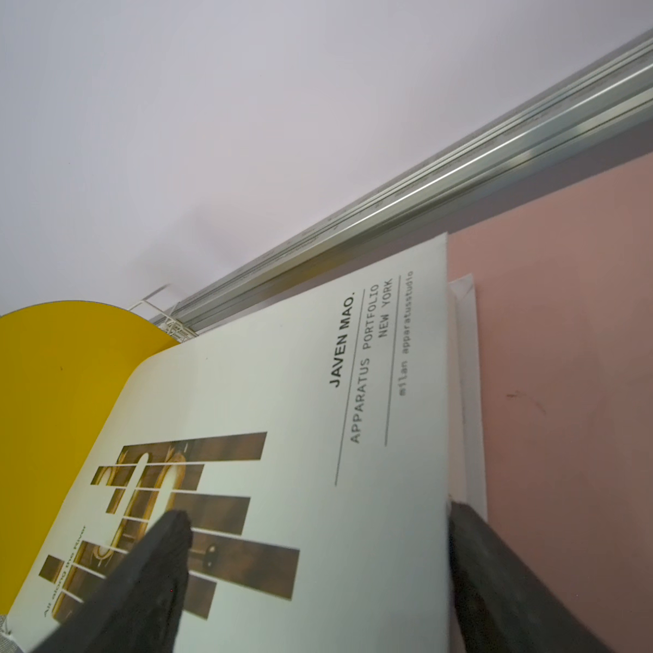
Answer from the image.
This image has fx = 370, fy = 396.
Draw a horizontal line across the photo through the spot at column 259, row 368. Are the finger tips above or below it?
Below.
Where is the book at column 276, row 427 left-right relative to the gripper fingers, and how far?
1.3 cm left.
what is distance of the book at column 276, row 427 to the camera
14.9 cm.
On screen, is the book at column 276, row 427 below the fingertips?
No.
